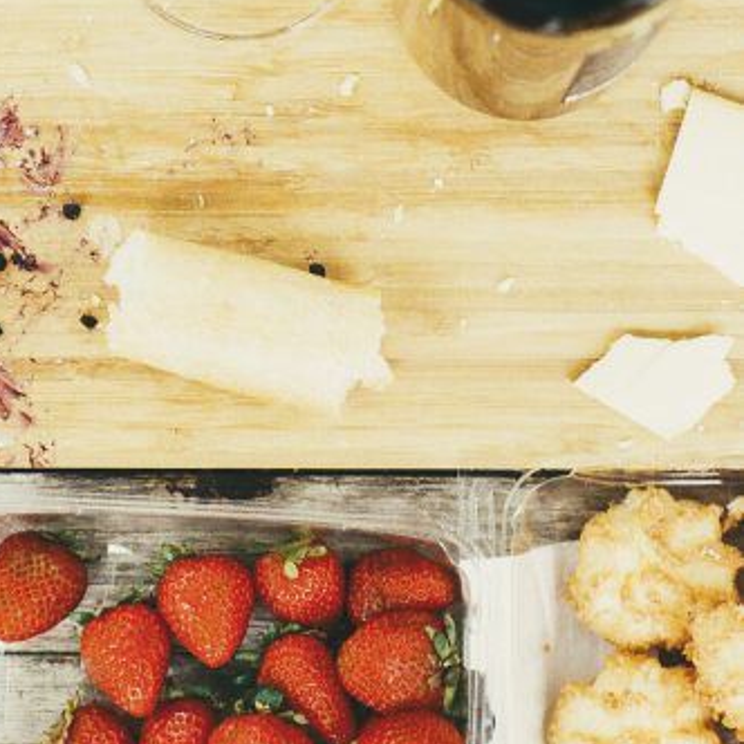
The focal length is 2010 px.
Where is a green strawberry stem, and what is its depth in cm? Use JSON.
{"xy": [449, 662], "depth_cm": 66.2}
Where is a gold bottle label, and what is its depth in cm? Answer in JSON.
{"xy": [509, 50], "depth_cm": 55.8}
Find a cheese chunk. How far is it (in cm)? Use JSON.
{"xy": [243, 323], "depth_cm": 62.5}
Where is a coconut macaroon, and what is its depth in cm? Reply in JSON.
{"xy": [633, 742], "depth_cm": 65.1}
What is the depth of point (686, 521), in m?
0.657
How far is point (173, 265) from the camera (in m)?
0.623
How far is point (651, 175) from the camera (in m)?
0.635
